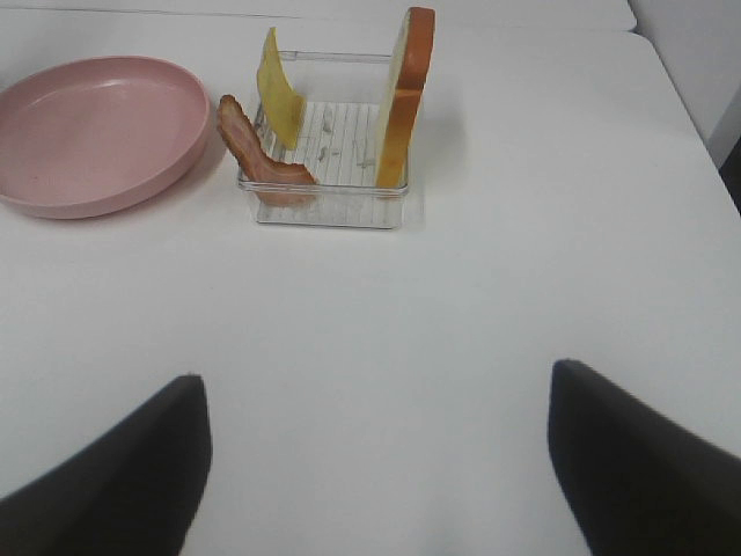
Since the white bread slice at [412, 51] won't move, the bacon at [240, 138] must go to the right in the image to meet it.
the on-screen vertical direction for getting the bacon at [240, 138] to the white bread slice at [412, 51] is up
